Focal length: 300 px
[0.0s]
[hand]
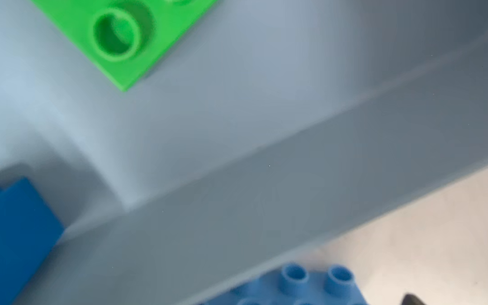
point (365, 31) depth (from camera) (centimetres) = 8.9
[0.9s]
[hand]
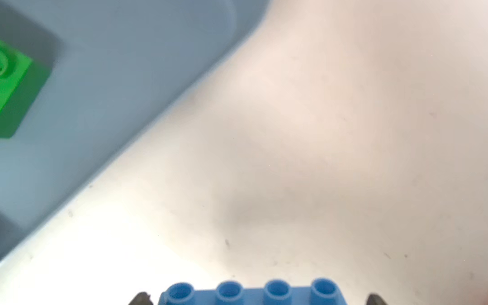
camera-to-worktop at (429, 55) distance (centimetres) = 17.0
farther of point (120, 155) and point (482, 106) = point (482, 106)
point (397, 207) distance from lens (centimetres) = 16.9
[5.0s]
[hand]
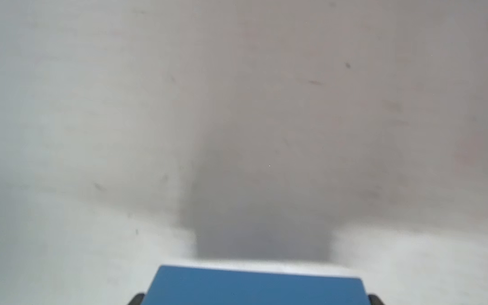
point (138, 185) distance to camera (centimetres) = 11.6
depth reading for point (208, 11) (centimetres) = 9.5
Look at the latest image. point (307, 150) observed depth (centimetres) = 10.8
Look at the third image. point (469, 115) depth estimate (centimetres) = 10.0
